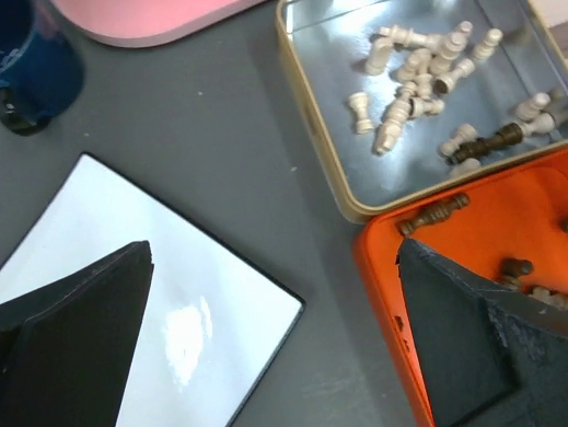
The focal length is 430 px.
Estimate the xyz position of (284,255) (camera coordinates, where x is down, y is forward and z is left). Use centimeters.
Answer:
(3.3, 33.9, 0.0)

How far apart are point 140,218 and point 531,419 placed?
11.90 inches

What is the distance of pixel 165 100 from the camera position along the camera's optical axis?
0.366 meters

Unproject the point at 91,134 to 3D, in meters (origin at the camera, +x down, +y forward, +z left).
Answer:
(-0.069, 0.361, 0.167)

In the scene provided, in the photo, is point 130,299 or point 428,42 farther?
point 428,42

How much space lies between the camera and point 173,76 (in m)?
0.370

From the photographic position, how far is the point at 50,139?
0.361m

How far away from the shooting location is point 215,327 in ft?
1.038

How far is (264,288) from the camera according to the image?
12.39 inches

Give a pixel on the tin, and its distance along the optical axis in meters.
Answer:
(313, 65), 0.365 meters

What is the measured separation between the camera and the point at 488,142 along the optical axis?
333 mm

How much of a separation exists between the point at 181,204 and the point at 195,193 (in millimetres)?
15

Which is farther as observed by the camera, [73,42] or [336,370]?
[73,42]

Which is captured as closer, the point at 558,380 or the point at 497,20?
the point at 558,380

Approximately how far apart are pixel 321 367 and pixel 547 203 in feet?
0.715

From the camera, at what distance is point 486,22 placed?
36.7 centimetres

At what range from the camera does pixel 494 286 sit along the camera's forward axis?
0.102 metres

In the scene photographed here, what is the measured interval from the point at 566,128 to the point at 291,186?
0.699 ft
